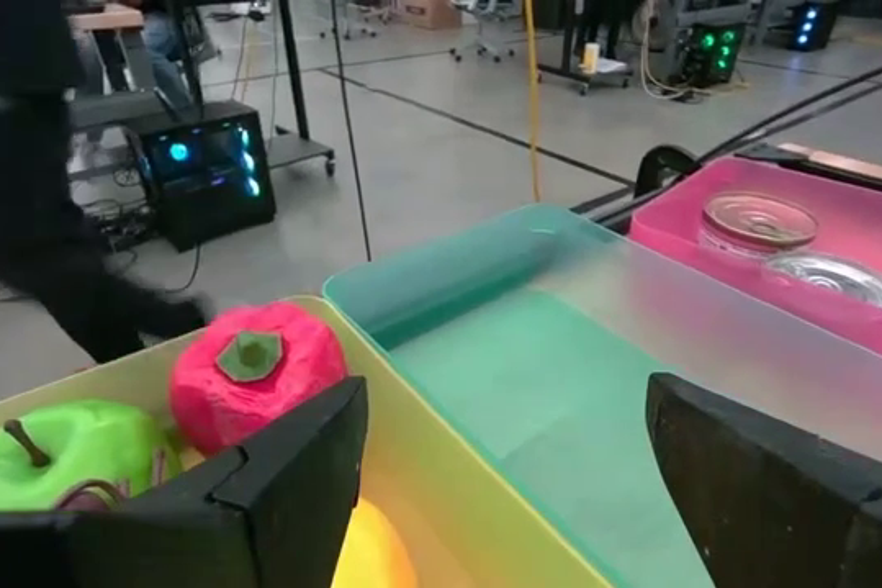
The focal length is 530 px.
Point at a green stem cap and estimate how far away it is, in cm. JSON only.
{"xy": [254, 375], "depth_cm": 21.9}
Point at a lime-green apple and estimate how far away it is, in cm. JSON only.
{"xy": [53, 464], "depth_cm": 18.5}
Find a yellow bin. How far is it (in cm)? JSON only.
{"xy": [423, 493], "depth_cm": 23.8}
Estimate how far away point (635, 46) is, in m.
4.219
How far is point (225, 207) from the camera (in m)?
2.200
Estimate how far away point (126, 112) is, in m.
2.013
